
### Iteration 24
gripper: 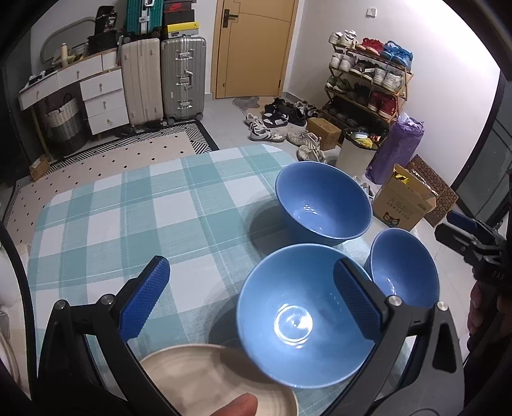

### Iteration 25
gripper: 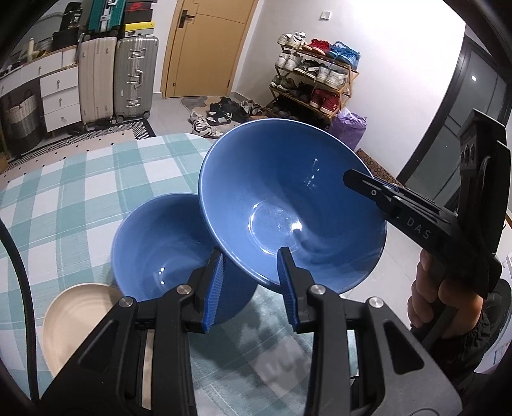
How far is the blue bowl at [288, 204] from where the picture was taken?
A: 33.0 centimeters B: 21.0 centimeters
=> B
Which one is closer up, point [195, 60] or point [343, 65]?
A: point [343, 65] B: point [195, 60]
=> A
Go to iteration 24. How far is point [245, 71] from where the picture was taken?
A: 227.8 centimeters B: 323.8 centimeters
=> A
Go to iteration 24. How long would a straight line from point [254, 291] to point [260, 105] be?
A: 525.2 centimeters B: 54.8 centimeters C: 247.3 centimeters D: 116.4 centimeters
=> C
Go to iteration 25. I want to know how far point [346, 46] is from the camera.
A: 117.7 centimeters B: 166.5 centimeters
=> A
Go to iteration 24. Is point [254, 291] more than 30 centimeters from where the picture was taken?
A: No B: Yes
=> A
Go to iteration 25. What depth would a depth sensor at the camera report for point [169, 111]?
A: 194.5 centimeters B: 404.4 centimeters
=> A
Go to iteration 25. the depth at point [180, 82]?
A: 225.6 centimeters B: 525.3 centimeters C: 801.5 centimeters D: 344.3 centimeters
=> A
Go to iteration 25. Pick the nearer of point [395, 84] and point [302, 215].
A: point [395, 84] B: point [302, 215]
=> B
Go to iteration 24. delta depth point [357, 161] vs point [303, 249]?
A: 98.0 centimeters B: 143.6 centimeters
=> A
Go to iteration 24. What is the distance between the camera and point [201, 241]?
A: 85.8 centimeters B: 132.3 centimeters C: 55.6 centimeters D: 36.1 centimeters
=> D
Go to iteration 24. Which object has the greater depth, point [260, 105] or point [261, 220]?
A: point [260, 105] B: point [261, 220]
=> A
